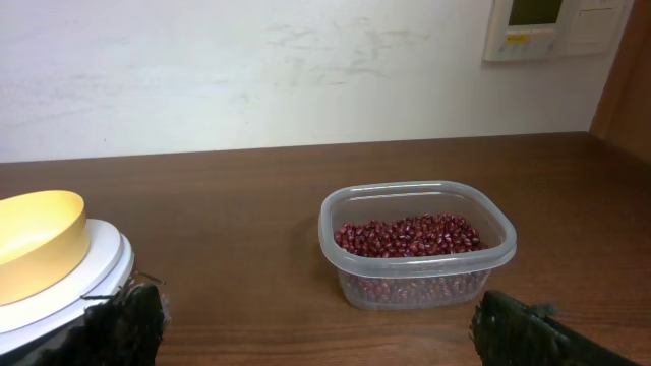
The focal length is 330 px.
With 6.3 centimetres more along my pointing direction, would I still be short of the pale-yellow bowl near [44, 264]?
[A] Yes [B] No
[A] Yes
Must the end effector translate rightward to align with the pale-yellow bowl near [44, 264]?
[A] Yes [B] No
[B] No
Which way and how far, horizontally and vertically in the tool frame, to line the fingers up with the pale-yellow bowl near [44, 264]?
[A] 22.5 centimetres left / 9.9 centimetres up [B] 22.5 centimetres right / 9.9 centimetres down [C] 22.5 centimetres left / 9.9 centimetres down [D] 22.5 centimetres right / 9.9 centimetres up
[C] 22.5 centimetres left / 9.9 centimetres down
